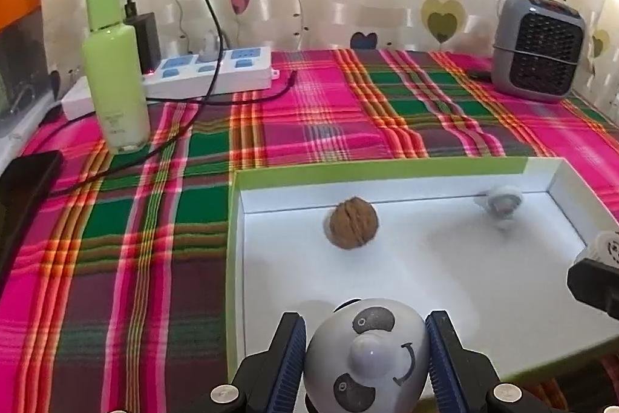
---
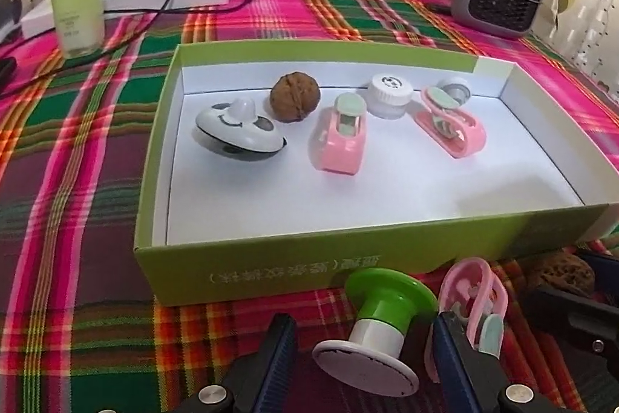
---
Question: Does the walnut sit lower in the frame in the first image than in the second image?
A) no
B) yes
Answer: B)

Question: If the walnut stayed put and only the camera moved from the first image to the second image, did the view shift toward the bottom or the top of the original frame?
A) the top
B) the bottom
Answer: B)

